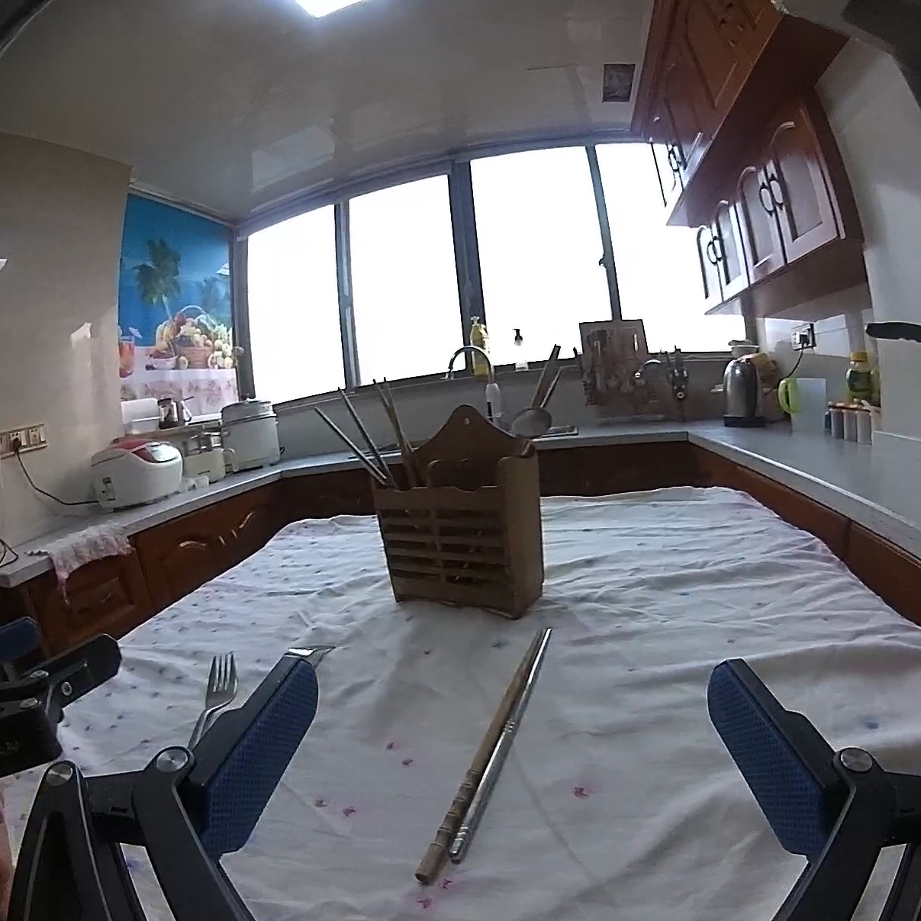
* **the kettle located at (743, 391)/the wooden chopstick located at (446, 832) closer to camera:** The wooden chopstick
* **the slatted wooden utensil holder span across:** 0.160 metres
